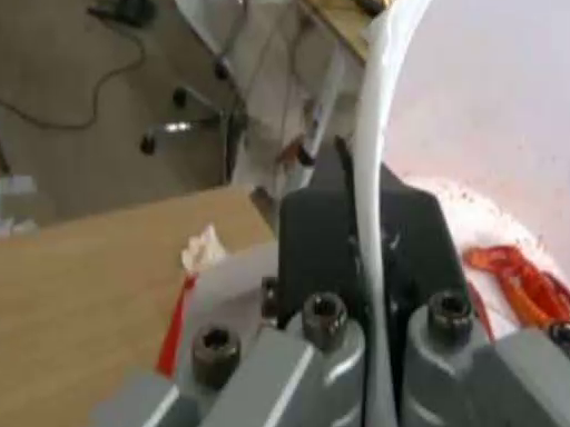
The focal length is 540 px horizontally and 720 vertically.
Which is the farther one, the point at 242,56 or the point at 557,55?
the point at 242,56

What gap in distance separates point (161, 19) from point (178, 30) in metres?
0.109

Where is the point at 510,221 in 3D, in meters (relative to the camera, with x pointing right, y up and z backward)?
(0.093, -0.003, -0.221)

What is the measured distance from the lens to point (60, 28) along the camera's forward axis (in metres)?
2.520

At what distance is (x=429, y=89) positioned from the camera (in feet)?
0.632

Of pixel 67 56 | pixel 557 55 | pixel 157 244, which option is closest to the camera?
pixel 557 55

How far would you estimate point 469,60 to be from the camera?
191mm

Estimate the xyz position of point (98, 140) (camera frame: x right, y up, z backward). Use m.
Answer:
(-0.726, 0.214, -2.124)

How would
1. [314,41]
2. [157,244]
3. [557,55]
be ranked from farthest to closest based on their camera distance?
[314,41] > [157,244] > [557,55]

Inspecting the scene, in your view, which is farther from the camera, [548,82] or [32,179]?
[32,179]

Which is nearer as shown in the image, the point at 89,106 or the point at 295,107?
the point at 295,107

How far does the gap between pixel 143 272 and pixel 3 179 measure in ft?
4.301

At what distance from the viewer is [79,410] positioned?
53.2 centimetres

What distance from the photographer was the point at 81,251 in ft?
2.157

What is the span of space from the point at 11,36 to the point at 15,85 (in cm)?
29.5

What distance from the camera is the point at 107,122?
2214 millimetres

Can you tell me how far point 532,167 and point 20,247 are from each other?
0.577 meters

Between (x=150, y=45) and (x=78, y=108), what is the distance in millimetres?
632

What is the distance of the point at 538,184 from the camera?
215mm

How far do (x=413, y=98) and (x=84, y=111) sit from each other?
7.268ft

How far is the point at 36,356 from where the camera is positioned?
0.551m

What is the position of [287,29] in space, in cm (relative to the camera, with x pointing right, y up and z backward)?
(0.9, 44.6, -173.3)

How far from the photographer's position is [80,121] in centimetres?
216.4
